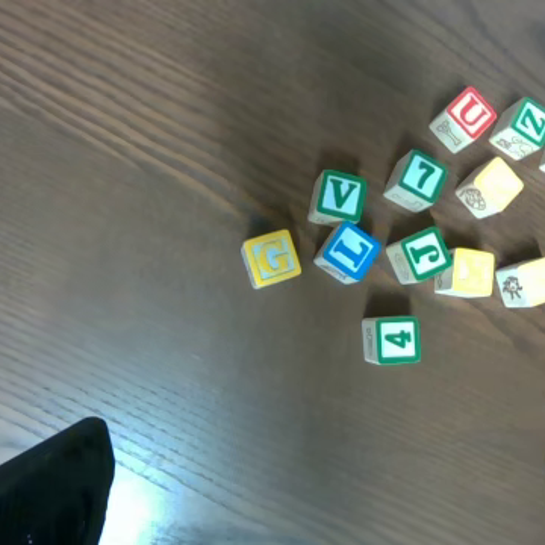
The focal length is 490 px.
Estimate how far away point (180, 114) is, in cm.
33.6
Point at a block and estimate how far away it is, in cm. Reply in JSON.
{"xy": [271, 262], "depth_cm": 31.0}
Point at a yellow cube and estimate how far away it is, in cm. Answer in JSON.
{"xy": [464, 280], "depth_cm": 33.8}
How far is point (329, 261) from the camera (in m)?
0.319
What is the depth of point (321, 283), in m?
0.347
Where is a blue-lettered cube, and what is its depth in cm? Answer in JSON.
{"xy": [345, 258], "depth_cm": 32.0}
